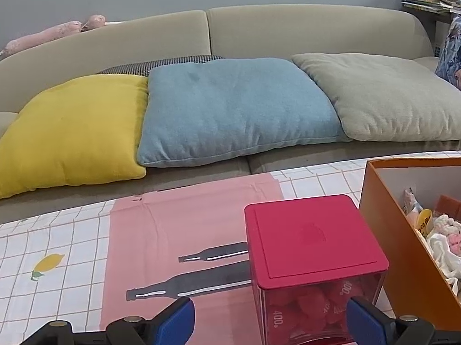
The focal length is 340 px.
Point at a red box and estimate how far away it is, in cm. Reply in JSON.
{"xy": [315, 254], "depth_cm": 30.2}
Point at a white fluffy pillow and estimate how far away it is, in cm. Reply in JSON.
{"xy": [384, 99], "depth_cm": 67.8}
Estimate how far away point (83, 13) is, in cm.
106.4
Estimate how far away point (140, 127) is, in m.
0.65
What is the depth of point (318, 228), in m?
0.33
